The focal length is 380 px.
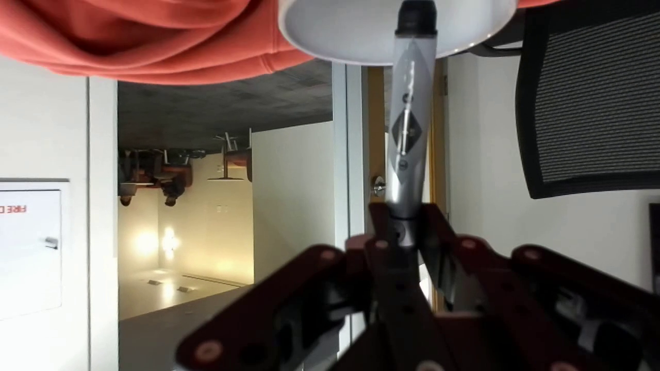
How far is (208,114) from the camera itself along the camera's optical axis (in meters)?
4.10

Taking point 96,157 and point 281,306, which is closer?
point 281,306

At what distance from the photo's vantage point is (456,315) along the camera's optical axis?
9.7 centimetres

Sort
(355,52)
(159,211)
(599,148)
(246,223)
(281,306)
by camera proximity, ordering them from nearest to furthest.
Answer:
(281,306) < (355,52) < (599,148) < (246,223) < (159,211)

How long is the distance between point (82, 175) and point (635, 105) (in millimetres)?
2622

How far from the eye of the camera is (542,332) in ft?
0.26

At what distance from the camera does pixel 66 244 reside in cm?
222.7

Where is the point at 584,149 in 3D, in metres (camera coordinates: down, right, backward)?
(-0.075, 0.507, -0.765)

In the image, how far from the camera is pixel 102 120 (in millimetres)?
2397

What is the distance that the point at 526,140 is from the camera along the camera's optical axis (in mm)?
826

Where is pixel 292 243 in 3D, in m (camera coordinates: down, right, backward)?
(0.701, -0.504, -4.673)

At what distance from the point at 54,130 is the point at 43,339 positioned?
1189mm

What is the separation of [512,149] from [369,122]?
1.11m

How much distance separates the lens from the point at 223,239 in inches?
218.50

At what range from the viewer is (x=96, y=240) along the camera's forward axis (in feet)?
7.80

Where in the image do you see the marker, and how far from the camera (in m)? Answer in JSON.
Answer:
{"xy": [410, 118], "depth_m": 0.144}

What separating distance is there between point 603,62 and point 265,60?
0.71 metres

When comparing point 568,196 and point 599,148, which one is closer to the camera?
point 599,148
